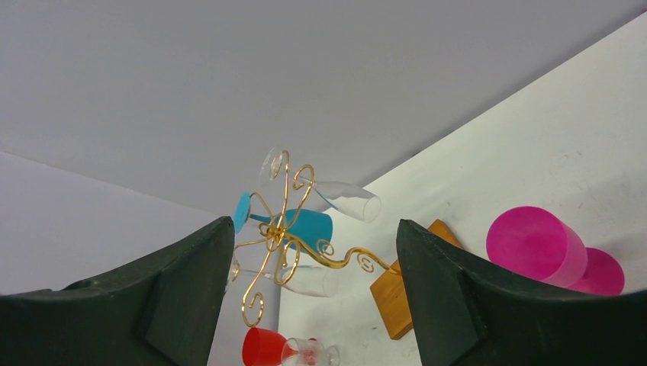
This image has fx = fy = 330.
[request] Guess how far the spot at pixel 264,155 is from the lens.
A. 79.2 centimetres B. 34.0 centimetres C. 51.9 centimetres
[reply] A. 79.2 centimetres
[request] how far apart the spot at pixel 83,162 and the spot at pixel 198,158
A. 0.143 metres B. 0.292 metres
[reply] B. 0.292 metres
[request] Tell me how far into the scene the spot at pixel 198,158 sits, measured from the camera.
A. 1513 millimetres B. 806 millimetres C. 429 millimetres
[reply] B. 806 millimetres
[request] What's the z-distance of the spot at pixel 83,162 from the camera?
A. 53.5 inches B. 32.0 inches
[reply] B. 32.0 inches
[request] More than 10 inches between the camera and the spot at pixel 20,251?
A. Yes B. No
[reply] A. Yes
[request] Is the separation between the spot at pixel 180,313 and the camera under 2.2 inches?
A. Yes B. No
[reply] B. No
